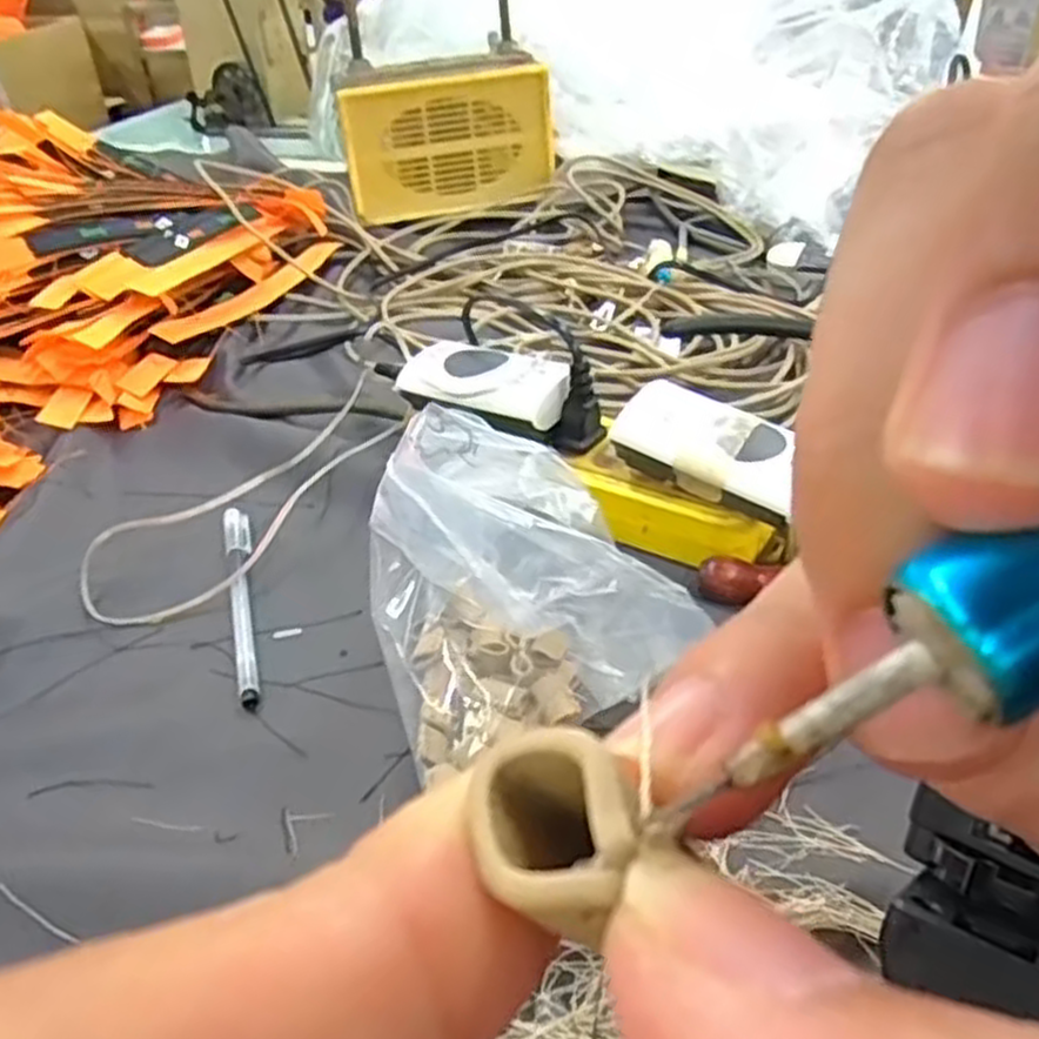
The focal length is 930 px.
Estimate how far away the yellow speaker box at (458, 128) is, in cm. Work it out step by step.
Edges: (343, 149), (552, 117)
Physical span ≈ 18.4 cm
Span in pixels = √((552 - 343)² + (149 - 117)²) = 211 px
Depth = focal length × physical span / span in pixels = 930 × 18.4 / 211 = 81.1 cm
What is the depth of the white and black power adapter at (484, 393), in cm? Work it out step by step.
Edges: (403, 366), (564, 407)
Physical span ≈ 8.7 cm
Span in pixels = √((564 - 403)² + (407 - 366)²) = 166 px
Depth = focal length × physical span / span in pixels = 930 × 8.7 / 166 = 48.7 cm
